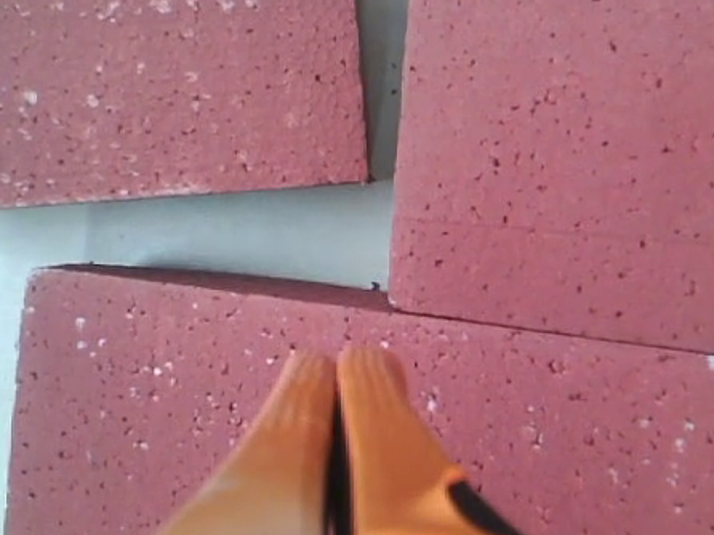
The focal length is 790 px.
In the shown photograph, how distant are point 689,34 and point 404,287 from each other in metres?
0.100

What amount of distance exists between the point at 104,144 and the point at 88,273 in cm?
5.0

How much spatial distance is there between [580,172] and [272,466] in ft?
0.491

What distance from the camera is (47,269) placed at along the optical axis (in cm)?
26.4

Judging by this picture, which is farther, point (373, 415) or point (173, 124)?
point (173, 124)

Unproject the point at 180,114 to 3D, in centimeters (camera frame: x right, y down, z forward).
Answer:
(-5.3, -4.6, 23.3)

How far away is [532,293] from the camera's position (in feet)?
0.705

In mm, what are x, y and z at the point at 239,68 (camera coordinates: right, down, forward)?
(-35, -59, 231)

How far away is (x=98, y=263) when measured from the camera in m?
0.315

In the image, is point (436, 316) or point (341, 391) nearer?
point (341, 391)

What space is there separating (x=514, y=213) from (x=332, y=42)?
74 mm

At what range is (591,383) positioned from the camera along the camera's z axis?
0.211 meters

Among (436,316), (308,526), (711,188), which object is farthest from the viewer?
(436,316)

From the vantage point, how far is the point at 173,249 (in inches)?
12.01

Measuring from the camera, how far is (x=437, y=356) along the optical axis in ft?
0.732

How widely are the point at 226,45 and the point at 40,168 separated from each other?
0.067 m

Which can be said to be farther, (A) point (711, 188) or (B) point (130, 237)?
(B) point (130, 237)

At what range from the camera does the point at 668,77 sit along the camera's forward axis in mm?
203

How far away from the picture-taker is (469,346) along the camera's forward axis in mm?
220

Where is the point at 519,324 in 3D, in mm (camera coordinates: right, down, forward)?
(44, 15, 216)

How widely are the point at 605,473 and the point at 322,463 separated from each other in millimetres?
146

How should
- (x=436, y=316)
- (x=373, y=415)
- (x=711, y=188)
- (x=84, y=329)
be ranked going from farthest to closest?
1. (x=84, y=329)
2. (x=436, y=316)
3. (x=711, y=188)
4. (x=373, y=415)

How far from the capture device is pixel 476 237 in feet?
0.717
